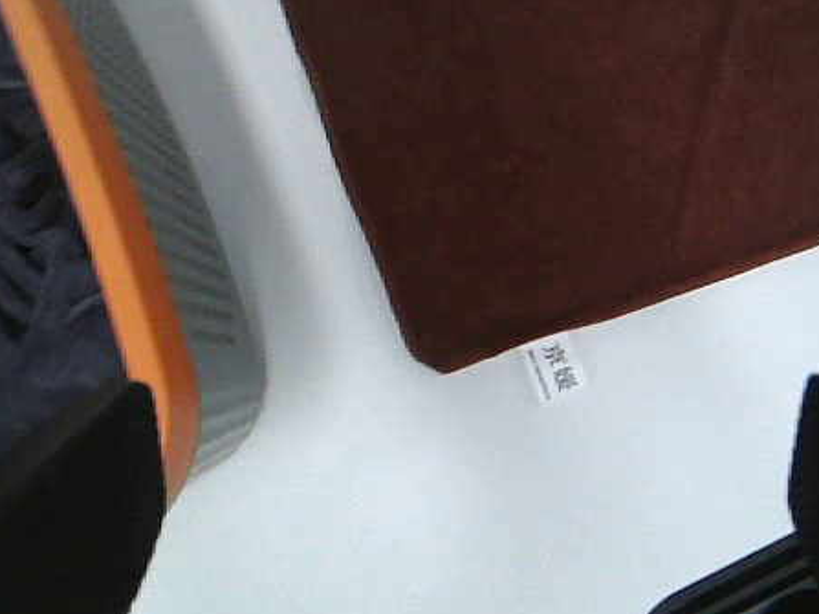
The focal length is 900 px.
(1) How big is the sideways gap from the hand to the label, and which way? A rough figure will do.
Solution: Lining my fingers up with the label takes a sideways move of 40 mm to the right.
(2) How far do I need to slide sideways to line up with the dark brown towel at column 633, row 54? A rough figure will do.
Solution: Seen from the wrist camera, the dark brown towel at column 633, row 54 is offset from the fingertips by 86 mm to the right.
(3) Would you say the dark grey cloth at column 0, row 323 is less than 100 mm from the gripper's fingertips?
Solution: no
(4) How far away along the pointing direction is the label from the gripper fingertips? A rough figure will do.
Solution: The fingertips would come level with the label after a forward move of 281 mm.
